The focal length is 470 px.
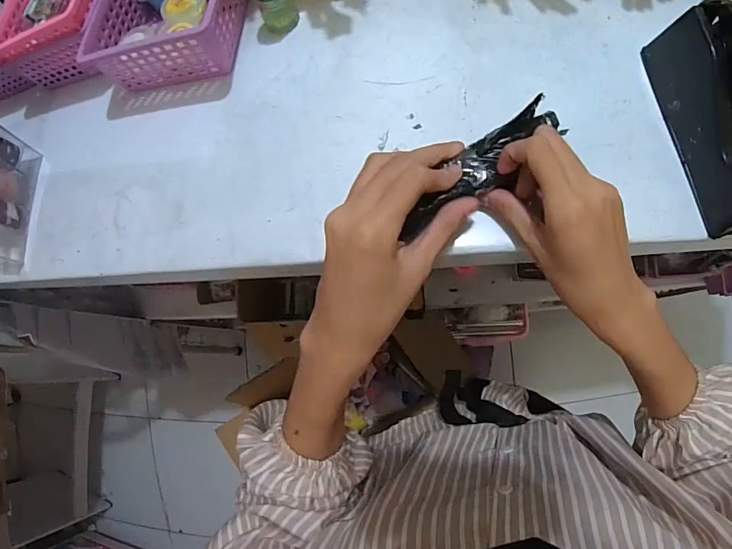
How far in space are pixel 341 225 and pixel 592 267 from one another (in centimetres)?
13.5

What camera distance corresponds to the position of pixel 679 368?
0.255 metres

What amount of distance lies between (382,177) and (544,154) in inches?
3.40

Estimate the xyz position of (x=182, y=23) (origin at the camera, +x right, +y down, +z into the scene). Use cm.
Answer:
(-14.7, -17.7, 29.5)

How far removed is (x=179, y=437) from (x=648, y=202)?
1465mm

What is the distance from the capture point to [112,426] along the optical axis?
1.343 m

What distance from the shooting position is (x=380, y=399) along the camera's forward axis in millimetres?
1162

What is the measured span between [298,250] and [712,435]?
312 millimetres

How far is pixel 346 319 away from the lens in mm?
252

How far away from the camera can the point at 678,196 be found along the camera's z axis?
27.0 centimetres

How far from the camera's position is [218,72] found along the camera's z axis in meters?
0.317

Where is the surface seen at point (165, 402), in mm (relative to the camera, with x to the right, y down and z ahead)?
(-648, 393, 1353)

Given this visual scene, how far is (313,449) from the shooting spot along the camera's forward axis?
0.308m

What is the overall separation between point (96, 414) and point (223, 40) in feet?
4.694

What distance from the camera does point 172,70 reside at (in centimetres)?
30.8

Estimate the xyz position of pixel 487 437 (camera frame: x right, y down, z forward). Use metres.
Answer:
(0.117, 0.166, 0.447)

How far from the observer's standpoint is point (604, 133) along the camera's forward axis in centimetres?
28.4

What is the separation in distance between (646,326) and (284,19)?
33.3 cm
